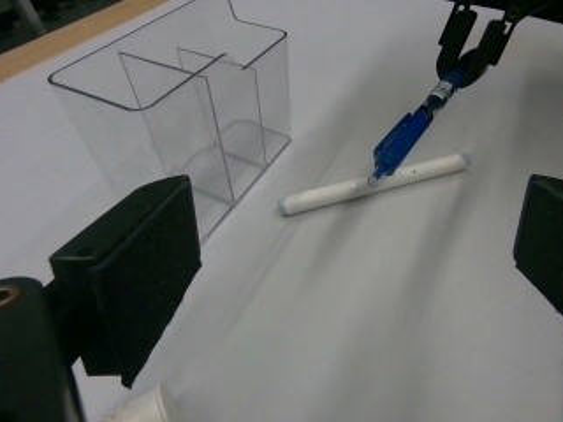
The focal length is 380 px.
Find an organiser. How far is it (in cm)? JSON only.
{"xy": [175, 97], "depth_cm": 17.7}
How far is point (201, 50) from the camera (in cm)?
26.1
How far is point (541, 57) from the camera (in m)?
0.413
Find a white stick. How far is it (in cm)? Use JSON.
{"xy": [322, 197], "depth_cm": 25.7}
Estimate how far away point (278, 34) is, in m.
0.251
